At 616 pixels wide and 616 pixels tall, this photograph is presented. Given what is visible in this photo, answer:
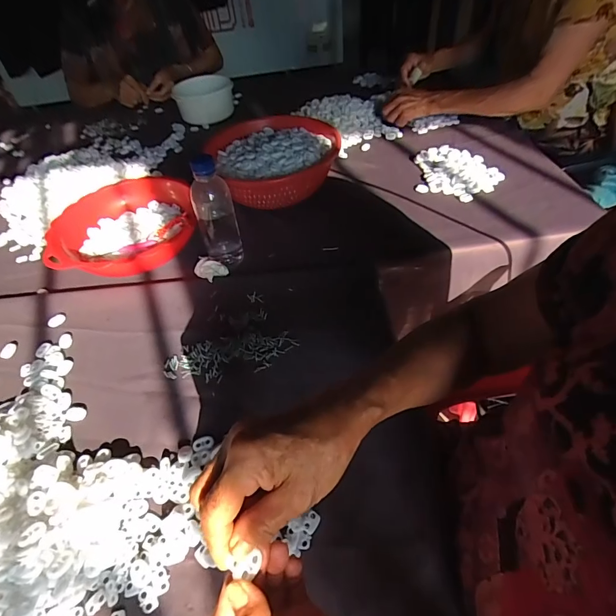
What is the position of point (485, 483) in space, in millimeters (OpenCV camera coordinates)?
(148, 147, 325)

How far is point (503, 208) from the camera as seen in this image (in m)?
0.68

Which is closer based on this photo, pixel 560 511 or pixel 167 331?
pixel 560 511

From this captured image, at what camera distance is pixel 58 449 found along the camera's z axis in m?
0.42

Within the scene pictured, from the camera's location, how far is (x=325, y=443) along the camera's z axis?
9.33 inches

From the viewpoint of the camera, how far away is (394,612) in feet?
1.02

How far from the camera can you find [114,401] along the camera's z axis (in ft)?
1.53

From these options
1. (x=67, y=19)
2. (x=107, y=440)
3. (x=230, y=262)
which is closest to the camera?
(x=107, y=440)

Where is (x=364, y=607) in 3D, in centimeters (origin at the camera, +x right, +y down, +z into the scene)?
(4.6, 24.5, 31.8)

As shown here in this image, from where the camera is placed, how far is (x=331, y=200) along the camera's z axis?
73.5cm

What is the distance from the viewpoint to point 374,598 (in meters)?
0.32

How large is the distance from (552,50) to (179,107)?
0.85m

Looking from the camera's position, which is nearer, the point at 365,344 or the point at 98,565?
the point at 98,565

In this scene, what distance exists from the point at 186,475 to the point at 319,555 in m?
0.15

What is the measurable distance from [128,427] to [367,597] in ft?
0.98

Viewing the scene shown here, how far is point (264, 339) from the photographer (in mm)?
513

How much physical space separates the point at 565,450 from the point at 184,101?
1.10 metres

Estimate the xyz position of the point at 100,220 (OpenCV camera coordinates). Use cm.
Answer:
(-37.1, -15.7, 69.6)

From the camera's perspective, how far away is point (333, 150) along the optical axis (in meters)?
0.70

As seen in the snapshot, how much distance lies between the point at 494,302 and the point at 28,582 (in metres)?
0.47

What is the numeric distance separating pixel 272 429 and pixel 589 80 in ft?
3.09

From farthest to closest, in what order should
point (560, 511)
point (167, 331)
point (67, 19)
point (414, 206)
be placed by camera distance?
point (67, 19) → point (414, 206) → point (167, 331) → point (560, 511)
